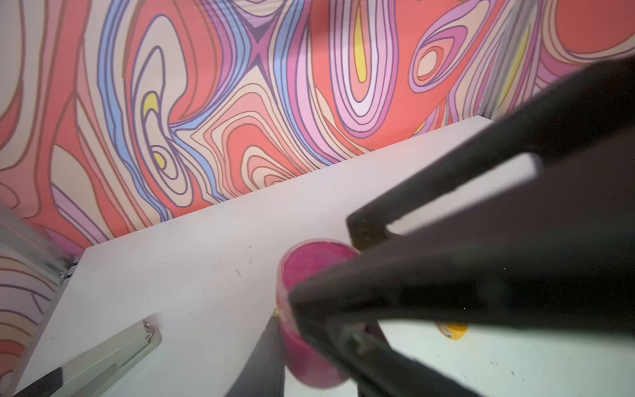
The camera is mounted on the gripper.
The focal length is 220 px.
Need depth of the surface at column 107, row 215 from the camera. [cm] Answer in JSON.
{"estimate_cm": 47.5}
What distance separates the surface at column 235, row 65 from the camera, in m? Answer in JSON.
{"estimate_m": 0.426}
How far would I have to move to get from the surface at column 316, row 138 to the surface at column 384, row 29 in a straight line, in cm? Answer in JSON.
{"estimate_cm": 26.9}
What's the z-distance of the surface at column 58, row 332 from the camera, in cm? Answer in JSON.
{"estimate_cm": 35.1}
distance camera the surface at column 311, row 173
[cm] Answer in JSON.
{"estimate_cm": 58.3}
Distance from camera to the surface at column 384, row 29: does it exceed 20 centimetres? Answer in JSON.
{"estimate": true}
